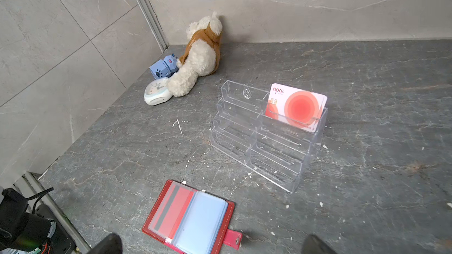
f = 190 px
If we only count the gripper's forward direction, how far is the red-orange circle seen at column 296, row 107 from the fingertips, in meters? 0.227 meters
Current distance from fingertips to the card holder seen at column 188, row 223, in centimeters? 25.9 centimeters
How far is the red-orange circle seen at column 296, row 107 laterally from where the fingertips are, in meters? 0.140 meters right
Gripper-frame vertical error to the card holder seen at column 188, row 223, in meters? 0.191 meters down
